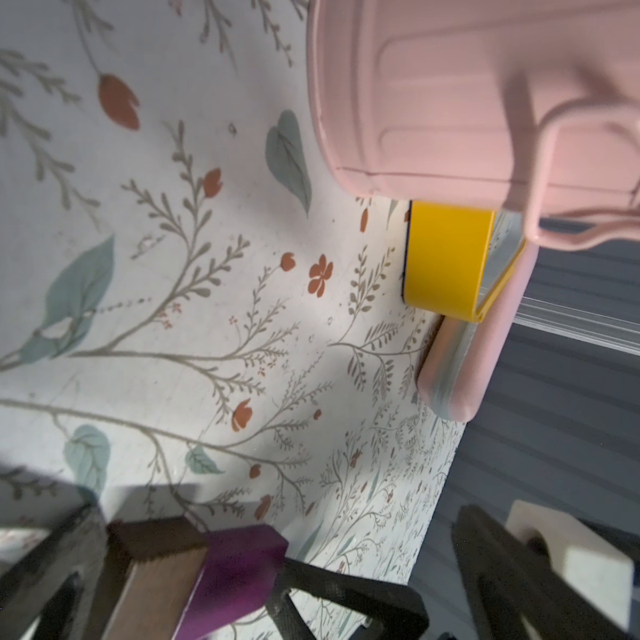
Reaching the purple block near (246, 552) means the fingers travel 1.3 centimeters left, 4.7 centimeters down and 2.2 centimeters forward.
